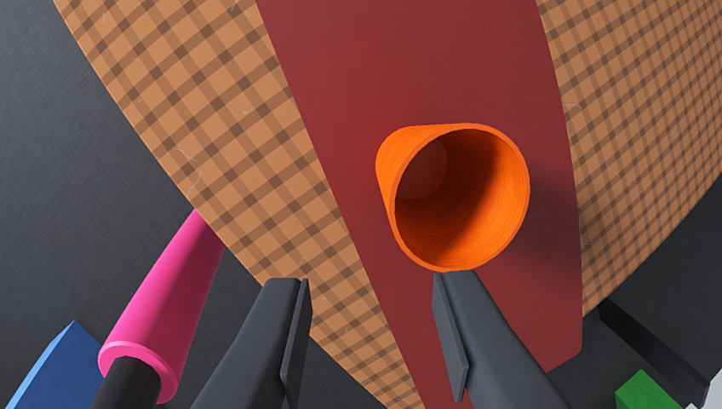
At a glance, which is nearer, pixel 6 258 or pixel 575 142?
pixel 575 142

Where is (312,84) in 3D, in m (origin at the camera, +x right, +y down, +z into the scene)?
(-0.036, -0.090, 0.269)

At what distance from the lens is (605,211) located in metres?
0.359

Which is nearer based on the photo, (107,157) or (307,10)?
(307,10)

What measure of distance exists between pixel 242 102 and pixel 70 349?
1.360 metres

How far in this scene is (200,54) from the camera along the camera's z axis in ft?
0.808

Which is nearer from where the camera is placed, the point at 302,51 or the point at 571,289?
the point at 302,51

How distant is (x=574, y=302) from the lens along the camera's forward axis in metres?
0.392

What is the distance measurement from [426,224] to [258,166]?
0.135 metres

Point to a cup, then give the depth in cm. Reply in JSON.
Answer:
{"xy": [452, 192], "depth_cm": 28.9}

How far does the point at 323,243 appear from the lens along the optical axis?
12.24 inches

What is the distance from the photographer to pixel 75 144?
3.062ft

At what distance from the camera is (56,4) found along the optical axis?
0.671 feet

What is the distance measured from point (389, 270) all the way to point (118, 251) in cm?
112.3

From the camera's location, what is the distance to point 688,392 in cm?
94.3

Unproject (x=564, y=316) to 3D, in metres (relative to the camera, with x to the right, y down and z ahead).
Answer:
(0.249, 0.137, 0.396)

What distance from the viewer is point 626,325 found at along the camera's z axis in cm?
130.8

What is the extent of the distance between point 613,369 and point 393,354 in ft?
7.437
